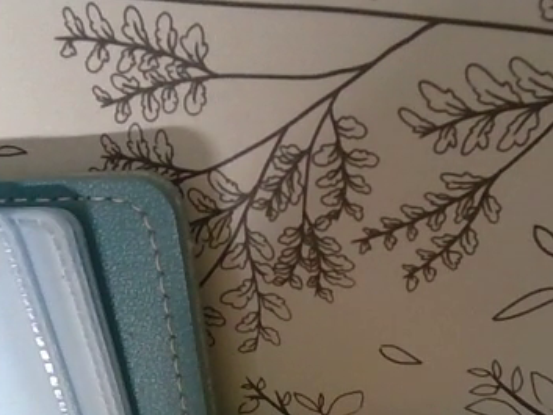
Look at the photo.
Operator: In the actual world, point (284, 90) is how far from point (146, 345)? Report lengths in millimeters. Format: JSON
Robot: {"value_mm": 37}
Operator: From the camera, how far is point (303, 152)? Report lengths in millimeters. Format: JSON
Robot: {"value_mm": 73}
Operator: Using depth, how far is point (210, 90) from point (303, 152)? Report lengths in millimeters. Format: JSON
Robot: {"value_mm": 13}
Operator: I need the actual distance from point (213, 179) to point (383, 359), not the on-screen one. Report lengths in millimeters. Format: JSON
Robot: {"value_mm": 33}
